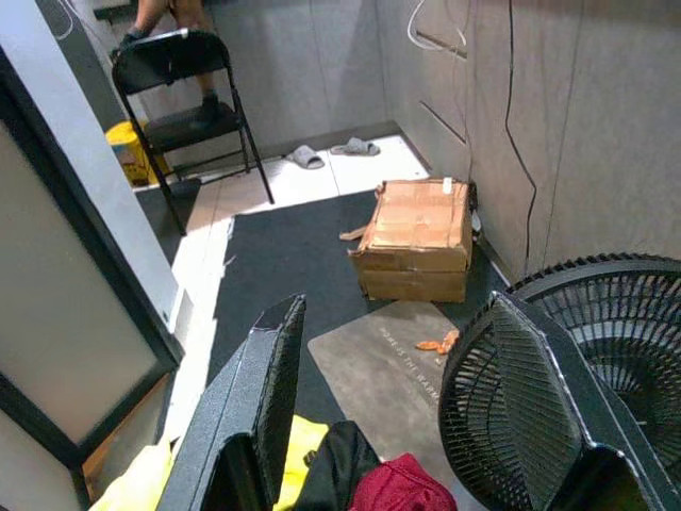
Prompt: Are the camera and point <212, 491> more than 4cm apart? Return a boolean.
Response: True

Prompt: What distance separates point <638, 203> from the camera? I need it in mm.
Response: 666mm.

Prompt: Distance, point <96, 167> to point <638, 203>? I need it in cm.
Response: 108.8cm.

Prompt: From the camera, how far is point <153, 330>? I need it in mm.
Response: 1124mm.

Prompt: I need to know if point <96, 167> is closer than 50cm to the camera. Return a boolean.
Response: False

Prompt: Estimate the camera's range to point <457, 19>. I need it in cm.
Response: 118.1cm.

